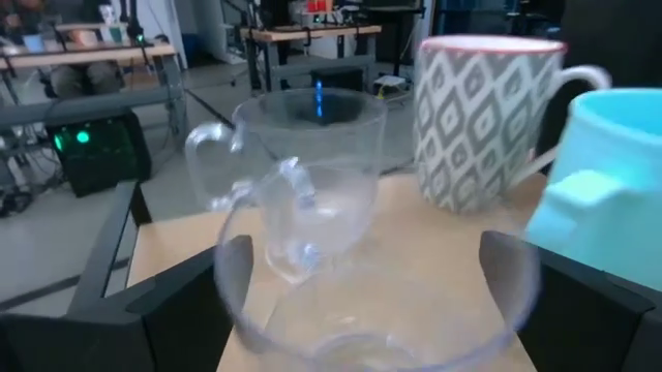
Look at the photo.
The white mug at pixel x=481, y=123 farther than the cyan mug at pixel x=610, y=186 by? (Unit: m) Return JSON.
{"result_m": 0.09}
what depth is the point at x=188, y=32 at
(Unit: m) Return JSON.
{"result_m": 4.82}
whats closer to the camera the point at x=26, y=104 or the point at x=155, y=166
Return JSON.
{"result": "point at x=26, y=104"}
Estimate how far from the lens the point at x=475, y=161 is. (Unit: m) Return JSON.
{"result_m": 0.20}
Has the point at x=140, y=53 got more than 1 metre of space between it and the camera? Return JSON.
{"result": true}
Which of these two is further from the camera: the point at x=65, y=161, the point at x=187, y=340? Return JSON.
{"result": "point at x=65, y=161"}
